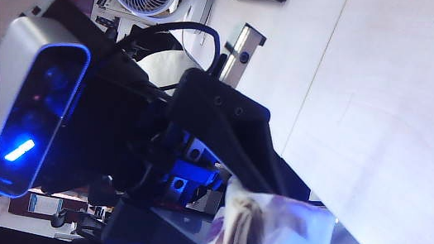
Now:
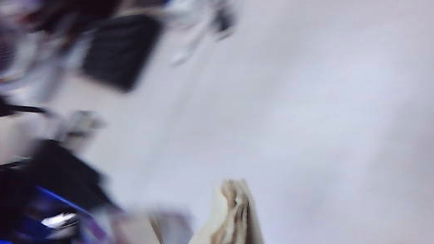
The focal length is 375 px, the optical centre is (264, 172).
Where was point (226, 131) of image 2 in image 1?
[412, 16]
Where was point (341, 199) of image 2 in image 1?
out of view
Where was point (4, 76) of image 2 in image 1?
[168, 7]
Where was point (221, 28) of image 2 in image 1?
out of view
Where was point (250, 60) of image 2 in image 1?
out of view
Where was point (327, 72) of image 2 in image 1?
out of view
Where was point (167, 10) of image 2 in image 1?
out of view
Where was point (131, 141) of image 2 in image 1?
[291, 51]
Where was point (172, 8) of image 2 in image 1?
out of view
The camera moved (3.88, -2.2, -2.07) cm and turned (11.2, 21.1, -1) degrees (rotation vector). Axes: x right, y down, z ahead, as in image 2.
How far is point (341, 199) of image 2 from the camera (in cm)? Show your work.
In image 1: out of view, so can't triangulate
Estimated depth ≈ 26.3 cm
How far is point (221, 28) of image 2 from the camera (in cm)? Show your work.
In image 1: out of view, so can't triangulate
Estimated depth ≈ 50.2 cm
